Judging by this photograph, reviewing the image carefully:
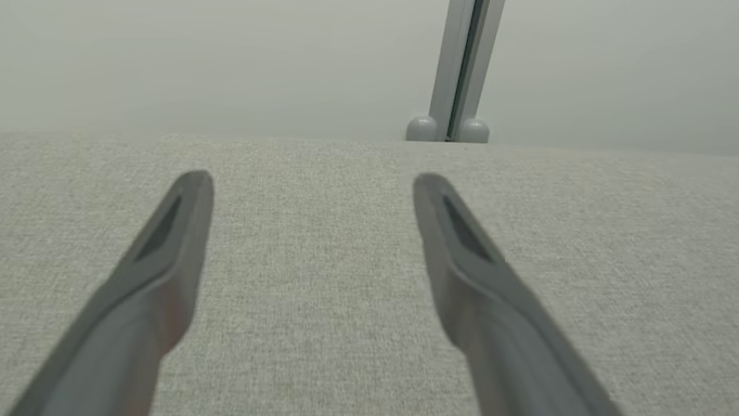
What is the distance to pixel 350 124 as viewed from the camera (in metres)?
0.72

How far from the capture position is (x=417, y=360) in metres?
0.24

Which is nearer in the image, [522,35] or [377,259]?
[377,259]

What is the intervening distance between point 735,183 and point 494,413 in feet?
1.34

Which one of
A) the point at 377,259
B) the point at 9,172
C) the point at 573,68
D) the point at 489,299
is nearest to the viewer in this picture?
the point at 489,299

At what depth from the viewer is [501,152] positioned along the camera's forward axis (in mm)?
417

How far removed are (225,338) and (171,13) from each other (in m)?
0.51

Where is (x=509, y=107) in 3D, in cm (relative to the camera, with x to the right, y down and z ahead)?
(18.8, -13.5, 72.2)

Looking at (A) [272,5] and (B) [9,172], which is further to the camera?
(A) [272,5]

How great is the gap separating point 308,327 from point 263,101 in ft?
1.65

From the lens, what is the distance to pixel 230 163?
365 millimetres

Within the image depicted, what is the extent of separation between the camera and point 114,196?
0.32 meters

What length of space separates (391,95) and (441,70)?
0.235ft

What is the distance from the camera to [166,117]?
70.0 cm

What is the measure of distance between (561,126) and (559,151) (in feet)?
1.12

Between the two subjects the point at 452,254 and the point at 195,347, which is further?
the point at 195,347

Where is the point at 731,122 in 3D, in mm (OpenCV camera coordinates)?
(494, -117, 746)

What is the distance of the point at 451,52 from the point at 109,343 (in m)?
0.65

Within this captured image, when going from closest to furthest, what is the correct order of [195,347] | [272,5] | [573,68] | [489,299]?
[489,299] < [195,347] < [272,5] < [573,68]

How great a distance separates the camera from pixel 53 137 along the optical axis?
39.2 centimetres

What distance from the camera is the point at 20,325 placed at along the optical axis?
23.3cm

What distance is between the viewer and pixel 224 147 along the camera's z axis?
386mm

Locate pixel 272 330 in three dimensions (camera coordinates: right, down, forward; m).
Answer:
(-0.044, 0.055, 0.243)
